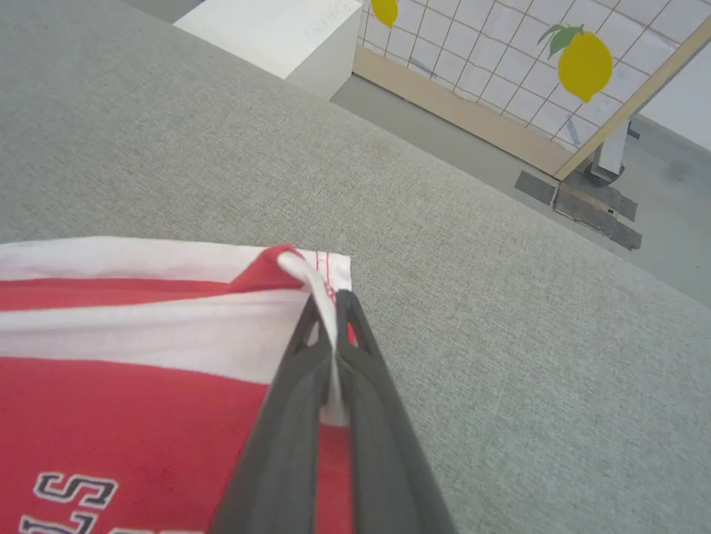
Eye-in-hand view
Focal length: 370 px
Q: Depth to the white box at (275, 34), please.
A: 59.0 cm.
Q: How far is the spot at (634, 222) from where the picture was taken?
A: 73.1 cm.
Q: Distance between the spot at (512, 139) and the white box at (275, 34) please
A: 46.6 cm.
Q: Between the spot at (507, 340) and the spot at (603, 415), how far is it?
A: 5.3 cm.
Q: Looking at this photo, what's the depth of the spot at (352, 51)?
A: 73.0 cm.
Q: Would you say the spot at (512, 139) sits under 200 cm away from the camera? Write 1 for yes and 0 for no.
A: 1
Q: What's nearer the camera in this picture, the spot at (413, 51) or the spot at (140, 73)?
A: The spot at (140, 73).
